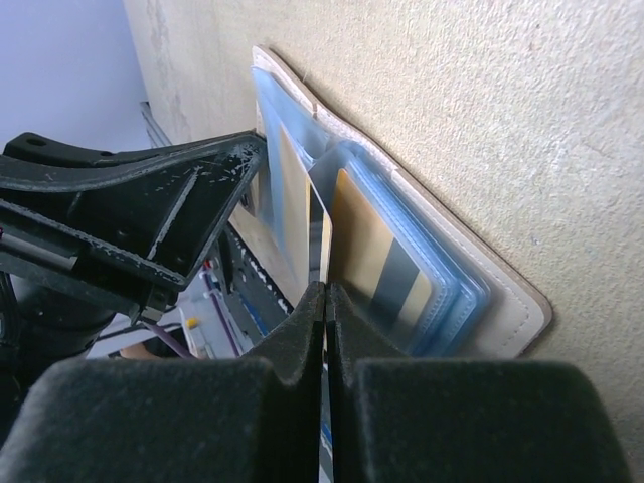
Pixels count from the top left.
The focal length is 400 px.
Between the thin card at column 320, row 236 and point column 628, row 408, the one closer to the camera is point column 628, row 408.
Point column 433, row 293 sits 4 inches from the camera.
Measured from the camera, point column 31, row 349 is 8 inches away.
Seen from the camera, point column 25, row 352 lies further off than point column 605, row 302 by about 5 inches.
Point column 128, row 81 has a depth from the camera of 23 inches.
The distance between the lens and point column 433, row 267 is 4 inches.
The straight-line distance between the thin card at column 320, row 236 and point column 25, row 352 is 7 inches.
